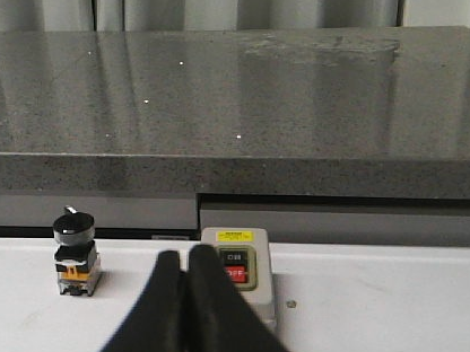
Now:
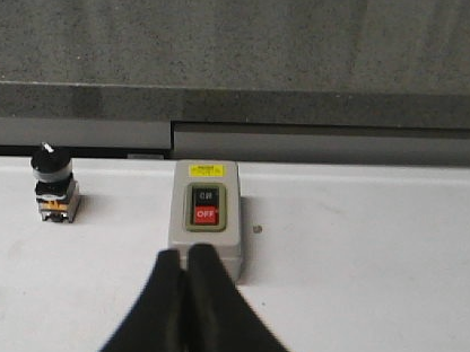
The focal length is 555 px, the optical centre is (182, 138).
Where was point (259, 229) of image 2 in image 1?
[293, 304]
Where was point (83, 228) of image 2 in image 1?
[102, 301]
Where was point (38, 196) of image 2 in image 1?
[58, 262]
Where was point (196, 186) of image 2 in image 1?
[223, 249]
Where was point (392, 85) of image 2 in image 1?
[424, 153]
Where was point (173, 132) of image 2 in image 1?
[200, 210]
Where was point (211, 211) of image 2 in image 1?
[240, 271]
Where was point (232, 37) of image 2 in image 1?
[258, 120]
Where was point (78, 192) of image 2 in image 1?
[99, 267]
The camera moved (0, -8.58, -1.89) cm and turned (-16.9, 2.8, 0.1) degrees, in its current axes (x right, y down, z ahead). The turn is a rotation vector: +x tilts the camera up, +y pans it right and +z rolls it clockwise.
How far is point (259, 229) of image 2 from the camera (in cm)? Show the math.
Match in image 1: (293, 304)
Lens distortion: small
Without the rotation = (293, 304) rotated by (16.9, -2.8, -0.1) degrees = (261, 135)
Shift in y = 135 - 229 = -94 px
Pixels from centre = 135 - 138 = -3 px
Depth = (focal length · move down - pixels from centre · move ahead) / shift = (555 · (-8.58) - (-3) · (-1.89)) / (-94) = (-4761.9 - 5.67) / (-94) = -4767.57 / (-94) = 50.7 cm
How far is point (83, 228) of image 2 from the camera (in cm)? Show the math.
Match in image 1: (102, 301)
Lens distortion: small
Without the rotation = (102, 301) rotated by (16.9, -2.8, -0.1) degrees = (78, 134)
Shift in y = 134 - 228 = -94 px
Pixels from centre = 134 - 138 = -4 px
Depth = (focal length · move down - pixels from centre · move ahead) / shift = (555 · (-8.58) - (-4) · (-1.89)) / (-94) = (-4761.9 - 7.56) / (-94) = -4769.46 / (-94) = 50.7 cm
